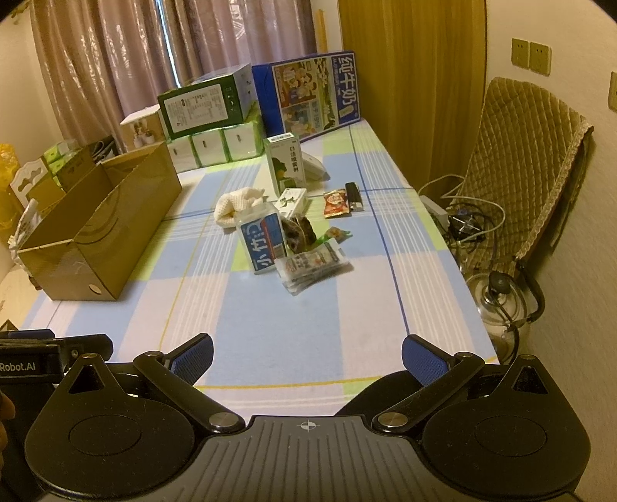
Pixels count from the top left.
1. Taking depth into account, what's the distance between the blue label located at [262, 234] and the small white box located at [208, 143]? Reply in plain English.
0.436 m or so.
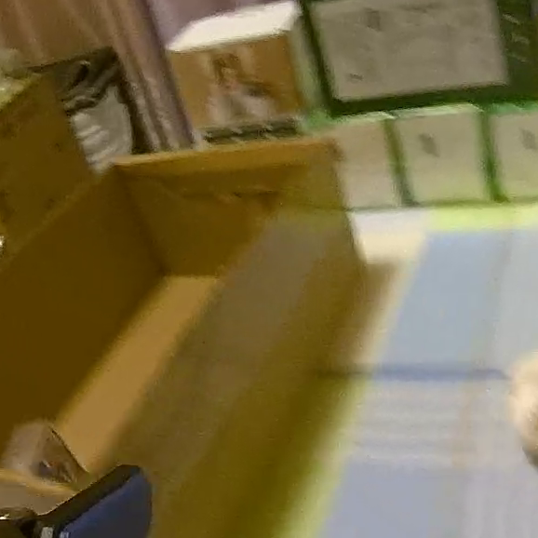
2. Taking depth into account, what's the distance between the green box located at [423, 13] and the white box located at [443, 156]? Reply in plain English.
0.134 m or so.
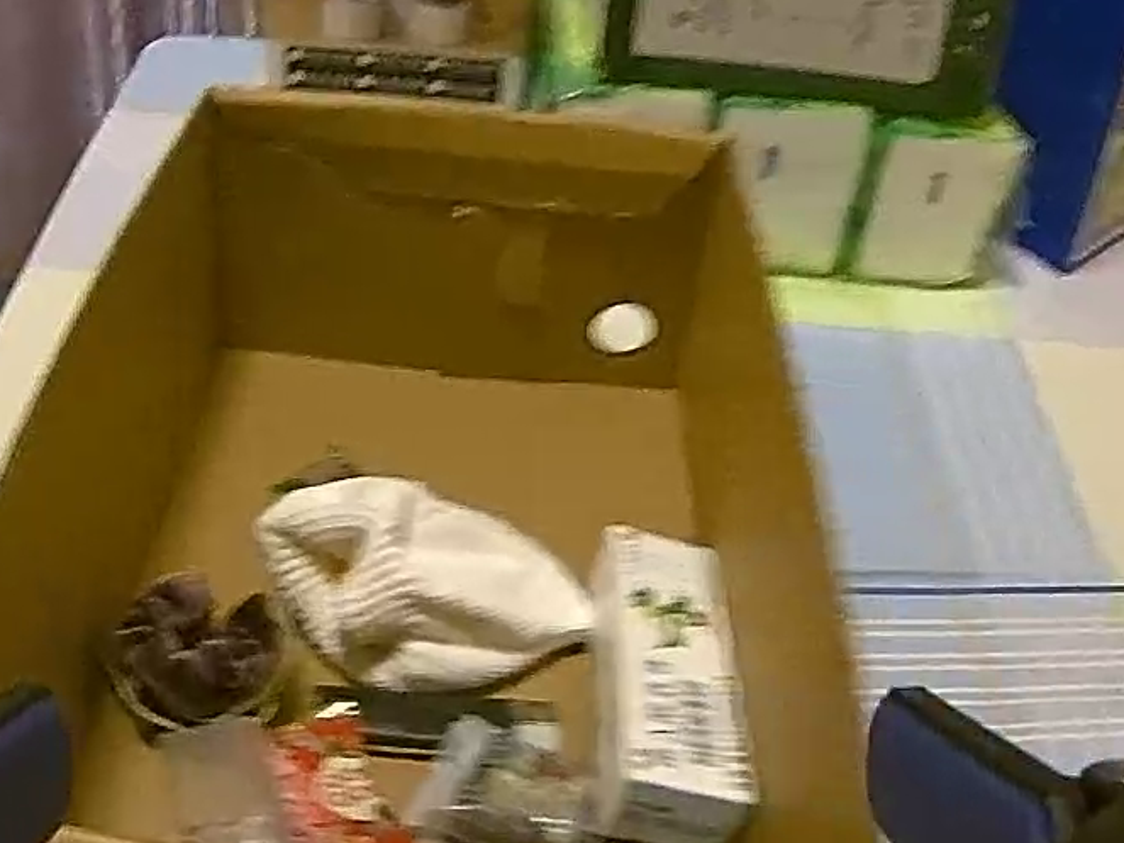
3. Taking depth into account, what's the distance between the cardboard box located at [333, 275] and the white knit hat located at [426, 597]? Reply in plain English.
0.182 m or so.
